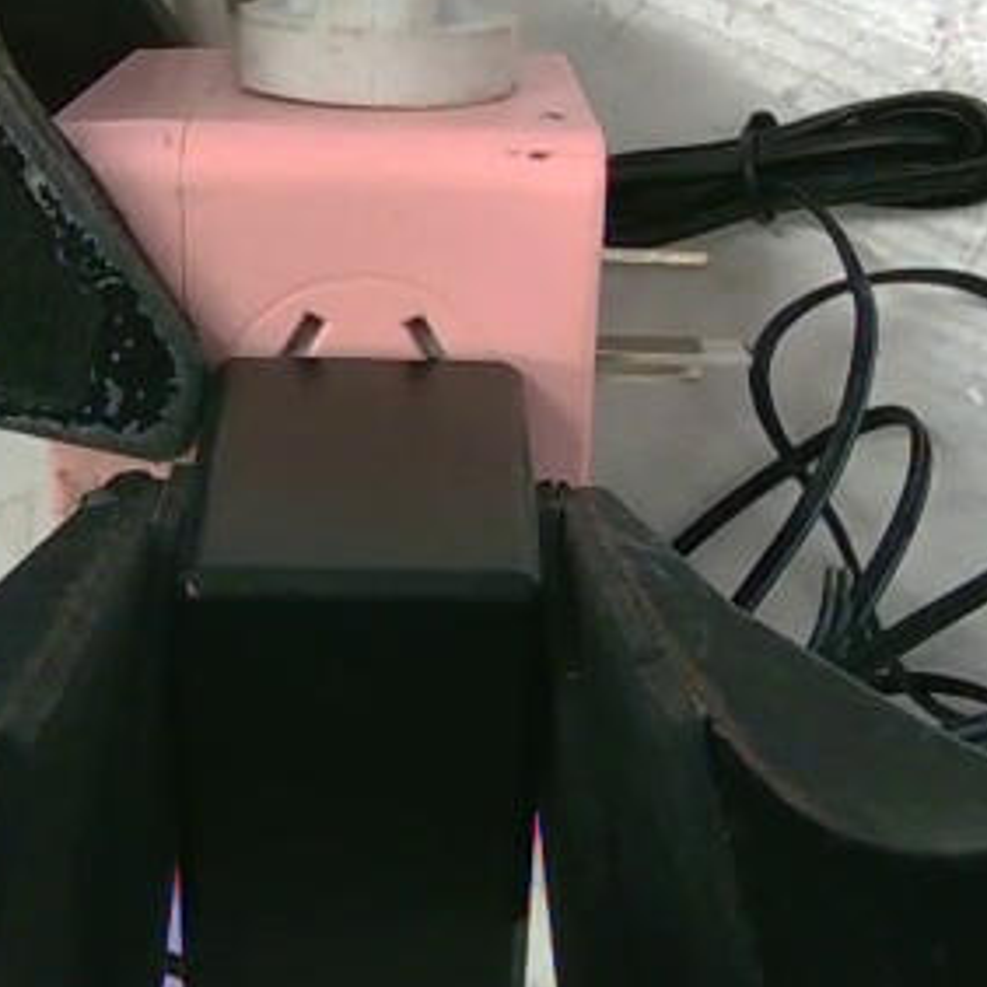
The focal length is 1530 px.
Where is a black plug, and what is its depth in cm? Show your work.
Position in the image: (365, 638)
Opposite edges: (187, 759), (537, 759)
Size in the image = 537 - 187 = 350 px
Actual size ~ 2.7 cm
Distance = focal length * actual size / size in the image = 1530 * 2.7 / 350 = 11.8 cm
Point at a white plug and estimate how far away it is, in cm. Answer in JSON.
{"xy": [379, 8], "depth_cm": 16.2}
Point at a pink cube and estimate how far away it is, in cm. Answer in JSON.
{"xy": [316, 197], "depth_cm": 15.4}
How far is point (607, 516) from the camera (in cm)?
12.6
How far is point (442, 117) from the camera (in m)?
0.160
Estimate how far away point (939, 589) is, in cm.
22.5
